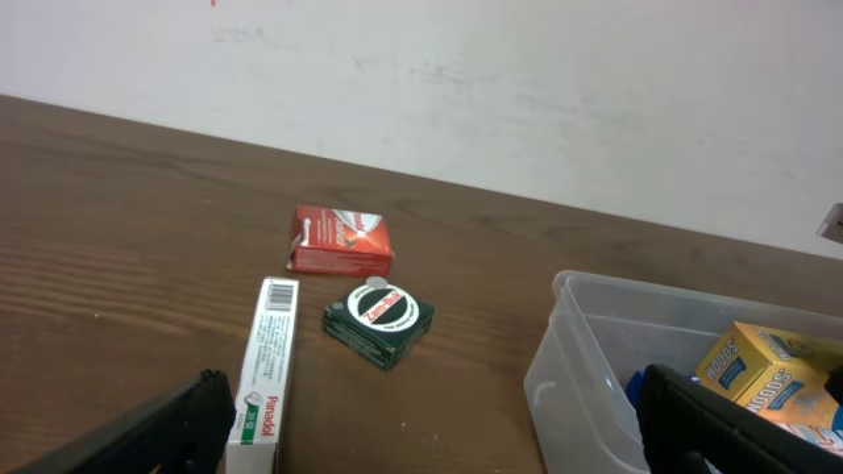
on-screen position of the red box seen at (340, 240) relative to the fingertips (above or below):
Above.
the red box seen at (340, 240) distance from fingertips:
11.9 in.
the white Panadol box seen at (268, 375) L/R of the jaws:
Left.
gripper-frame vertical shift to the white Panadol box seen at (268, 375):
Down by 3.7 in.
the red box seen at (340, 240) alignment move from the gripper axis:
Left by 3.0 in, down by 3.9 in.
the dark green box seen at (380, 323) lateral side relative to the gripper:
Left.
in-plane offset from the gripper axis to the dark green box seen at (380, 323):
Left by 1.3 in, down by 4.9 in.
